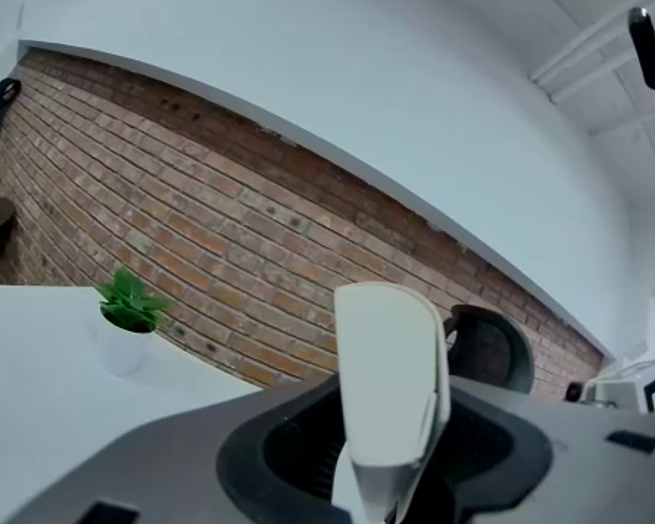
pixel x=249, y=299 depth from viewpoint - 69.8 centimeters
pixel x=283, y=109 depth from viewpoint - 62.5 centimeters
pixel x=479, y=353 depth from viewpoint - 37.1 centimeters
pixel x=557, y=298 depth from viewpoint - 69.3 centimeters
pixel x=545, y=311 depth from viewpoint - 83.1 centimeters
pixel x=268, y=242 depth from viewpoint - 72.1 centimeters
